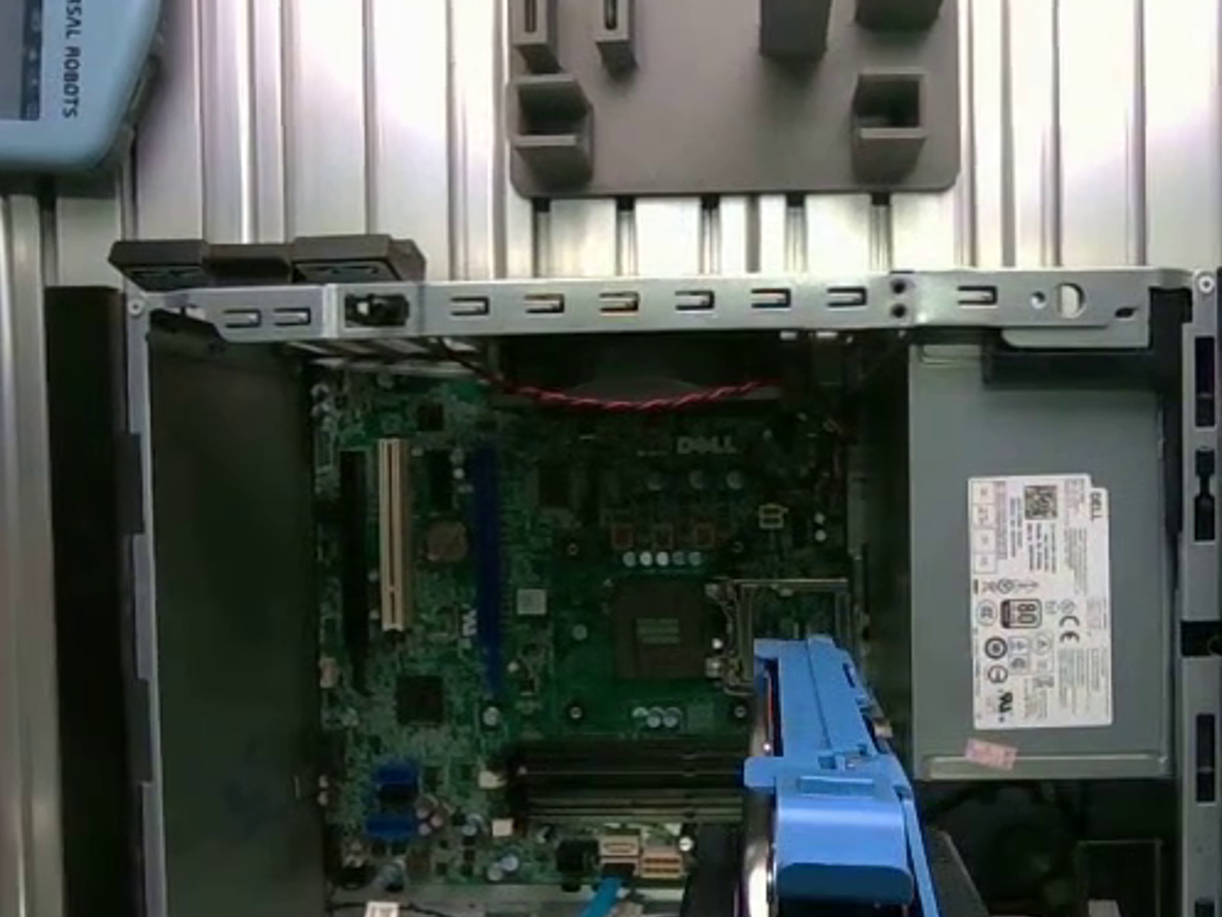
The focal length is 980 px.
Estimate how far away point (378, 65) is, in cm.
45.7
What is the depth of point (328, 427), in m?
0.441
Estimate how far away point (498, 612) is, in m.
0.439
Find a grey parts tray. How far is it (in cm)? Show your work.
Pixel: (718, 38)
Edges: (513, 43), (957, 43)
Span in pixels = 957 - 513 = 444 px
Real span ~ 20.1 cm
Distance = focal length * real span / span in pixels = 980 * 20.1 / 444 = 44.4 cm
